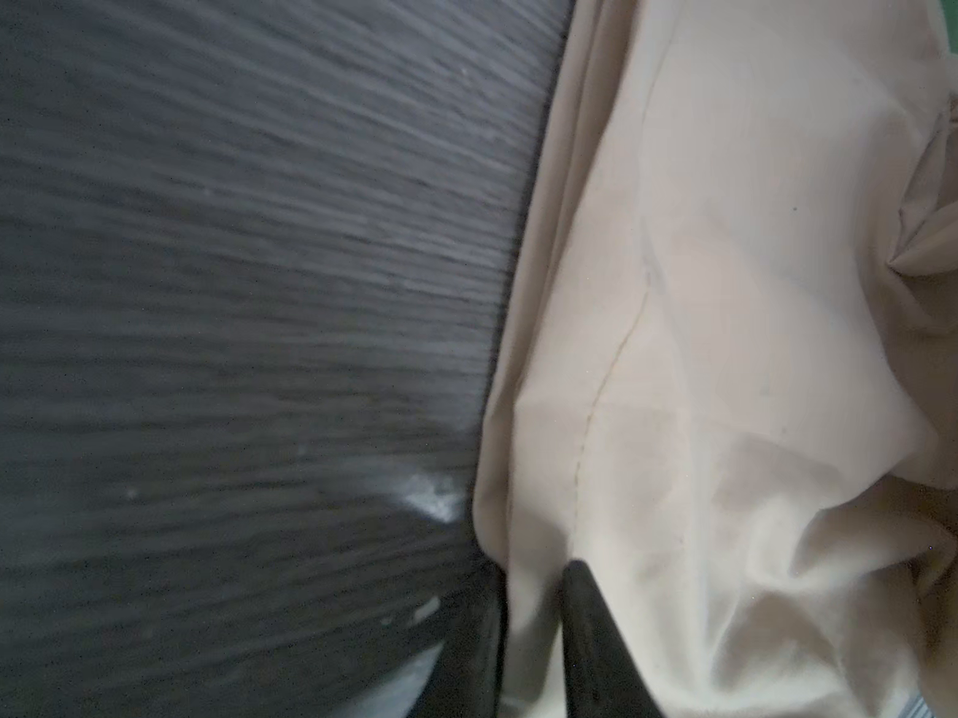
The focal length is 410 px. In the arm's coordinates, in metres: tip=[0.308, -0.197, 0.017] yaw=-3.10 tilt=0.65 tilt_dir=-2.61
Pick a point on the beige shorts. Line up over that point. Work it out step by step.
Beige shorts: pixel (722, 320)
Going straight down, the gripper lands at: (524, 591)
Error right in the picture ≈ 0.060 m
Error up in the picture ≈ 0.055 m
Picture right, in the arm's axes = (cos(yaw), sin(yaw)) = (cos(-3.10), sin(-3.10)) = (-0.999, -0.042)
Picture up, in the arm's axes = (-sin(yaw), cos(yaw)) = (0.042, -0.999)
Move = error right × picture right + error up × picture up = 0.060 × (-0.999, -0.042) + 0.055 × (0.042, -0.999) = (-0.058, -0.057) m
Target = tip + move = (0.308, -0.197) + (-0.058, -0.057) = (0.250, -0.254) m
Distance to move = √((-0.058)² + (-0.057)²) = 0.081 m
Lined up to begin with (within 0.02 m)? 0.081 ≥ 0.02, so no
